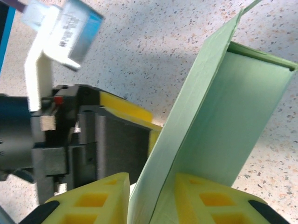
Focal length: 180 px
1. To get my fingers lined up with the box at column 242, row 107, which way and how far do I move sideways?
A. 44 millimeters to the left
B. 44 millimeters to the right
B.
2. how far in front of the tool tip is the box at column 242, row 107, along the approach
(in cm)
1.2 centimeters
